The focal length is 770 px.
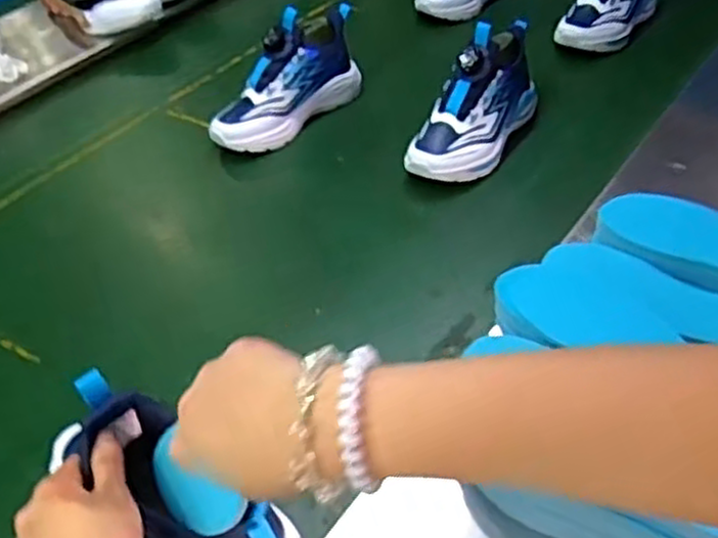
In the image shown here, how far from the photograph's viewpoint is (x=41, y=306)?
812 mm

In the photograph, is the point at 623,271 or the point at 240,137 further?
the point at 240,137

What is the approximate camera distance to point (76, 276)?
2.758 feet

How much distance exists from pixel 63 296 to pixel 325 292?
10.79 inches

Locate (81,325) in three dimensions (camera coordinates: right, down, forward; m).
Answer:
(-0.272, 0.056, 0.789)

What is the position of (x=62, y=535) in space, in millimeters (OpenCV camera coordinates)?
(-172, 156, 467)

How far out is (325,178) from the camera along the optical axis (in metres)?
0.913

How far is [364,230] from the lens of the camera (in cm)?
84.2

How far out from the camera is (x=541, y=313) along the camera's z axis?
0.557m

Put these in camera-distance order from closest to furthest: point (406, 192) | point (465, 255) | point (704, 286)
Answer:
point (704, 286), point (465, 255), point (406, 192)

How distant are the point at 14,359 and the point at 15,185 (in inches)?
11.73

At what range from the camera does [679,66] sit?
0.969m

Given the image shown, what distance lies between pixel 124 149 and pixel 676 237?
2.227 feet

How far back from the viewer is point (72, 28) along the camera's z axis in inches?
48.57

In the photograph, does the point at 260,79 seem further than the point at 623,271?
Yes

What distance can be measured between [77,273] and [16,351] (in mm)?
108

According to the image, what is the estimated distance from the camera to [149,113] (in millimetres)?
1057

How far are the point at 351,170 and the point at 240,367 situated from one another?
1.839 feet

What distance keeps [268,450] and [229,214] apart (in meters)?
0.569

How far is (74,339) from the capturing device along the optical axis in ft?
2.543

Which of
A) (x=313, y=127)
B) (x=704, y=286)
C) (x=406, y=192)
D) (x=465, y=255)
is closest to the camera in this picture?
(x=704, y=286)

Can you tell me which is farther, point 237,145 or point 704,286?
point 237,145

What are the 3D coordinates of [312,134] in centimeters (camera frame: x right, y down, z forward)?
(-5.8, -17.0, 98.5)
